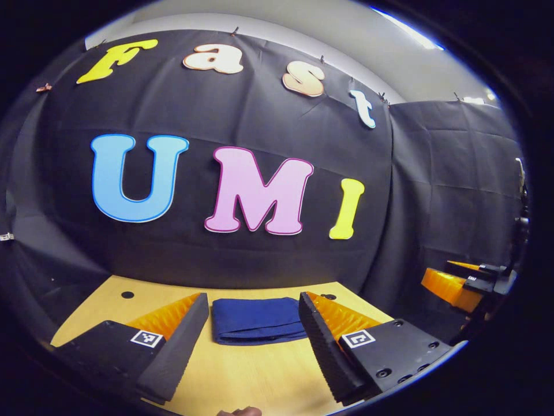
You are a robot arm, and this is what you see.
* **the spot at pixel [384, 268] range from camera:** 90.6cm
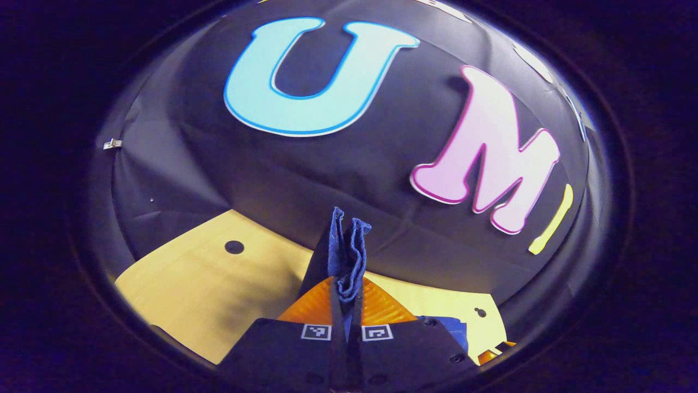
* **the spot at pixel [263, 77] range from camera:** 20.7cm
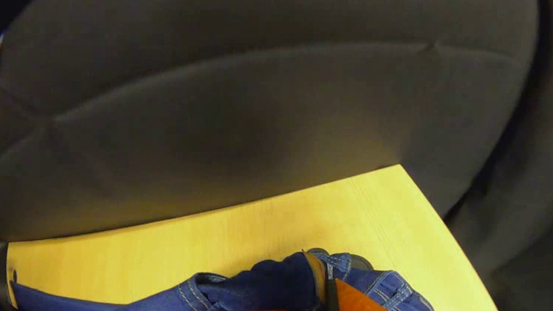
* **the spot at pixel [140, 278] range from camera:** 28.5cm
